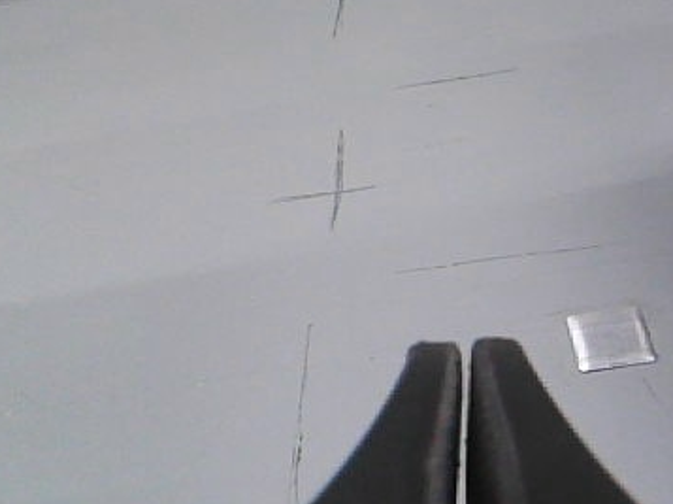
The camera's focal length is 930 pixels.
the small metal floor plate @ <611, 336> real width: 12 cm.
